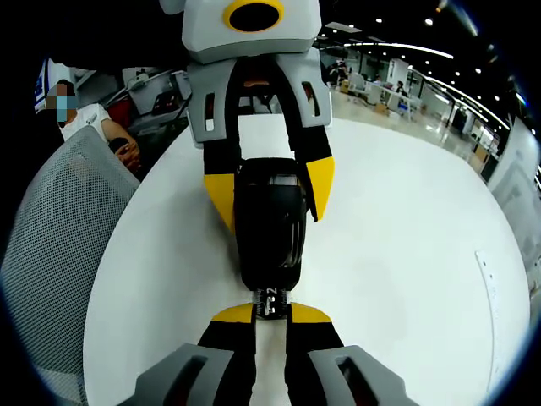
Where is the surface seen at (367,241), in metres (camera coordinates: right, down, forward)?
(0.104, 0.028, 0.176)

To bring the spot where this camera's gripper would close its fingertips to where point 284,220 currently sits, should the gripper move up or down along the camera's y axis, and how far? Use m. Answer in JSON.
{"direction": "up", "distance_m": 0.059}

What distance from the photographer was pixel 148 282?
5.60 inches

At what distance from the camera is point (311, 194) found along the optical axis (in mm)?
123

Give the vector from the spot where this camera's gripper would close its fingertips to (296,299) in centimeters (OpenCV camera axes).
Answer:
(1.6, 0.9, 1.3)

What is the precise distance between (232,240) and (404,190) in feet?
0.90

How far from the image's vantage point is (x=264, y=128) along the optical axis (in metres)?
0.37

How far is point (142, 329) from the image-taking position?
109 mm

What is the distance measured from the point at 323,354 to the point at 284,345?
0.08 m

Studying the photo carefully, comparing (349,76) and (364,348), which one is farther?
(349,76)

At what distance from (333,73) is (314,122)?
4.64m

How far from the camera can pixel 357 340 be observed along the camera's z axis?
111 millimetres

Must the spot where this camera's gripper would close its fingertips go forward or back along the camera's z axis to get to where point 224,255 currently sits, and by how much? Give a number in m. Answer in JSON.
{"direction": "forward", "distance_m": 0.042}

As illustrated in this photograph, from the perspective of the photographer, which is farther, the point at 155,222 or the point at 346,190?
the point at 346,190

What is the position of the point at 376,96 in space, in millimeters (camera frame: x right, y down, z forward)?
(2224, -2560, 2704)

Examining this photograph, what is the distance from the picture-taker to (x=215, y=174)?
11.6 cm

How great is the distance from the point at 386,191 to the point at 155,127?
3.854 feet

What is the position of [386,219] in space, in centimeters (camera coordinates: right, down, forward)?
(14.6, 0.4, 19.6)

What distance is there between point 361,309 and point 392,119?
3919mm

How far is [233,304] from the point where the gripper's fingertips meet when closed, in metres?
0.04

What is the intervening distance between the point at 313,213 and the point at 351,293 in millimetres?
82

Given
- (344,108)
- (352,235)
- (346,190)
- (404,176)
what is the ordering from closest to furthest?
(352,235), (346,190), (404,176), (344,108)

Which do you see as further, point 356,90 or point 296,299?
point 356,90

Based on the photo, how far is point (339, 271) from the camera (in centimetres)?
15.5

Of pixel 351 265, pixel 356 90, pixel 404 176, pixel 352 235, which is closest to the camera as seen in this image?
pixel 351 265

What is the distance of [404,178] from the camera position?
0.859ft

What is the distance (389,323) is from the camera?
0.12 meters
